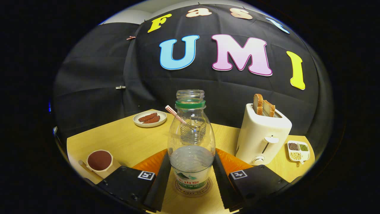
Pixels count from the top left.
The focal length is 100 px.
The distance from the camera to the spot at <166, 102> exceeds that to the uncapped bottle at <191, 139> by 62.1 cm.
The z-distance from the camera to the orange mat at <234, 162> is 9.5 cm.
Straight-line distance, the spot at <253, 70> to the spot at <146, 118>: 67.6 cm.
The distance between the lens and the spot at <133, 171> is 6.4 cm.
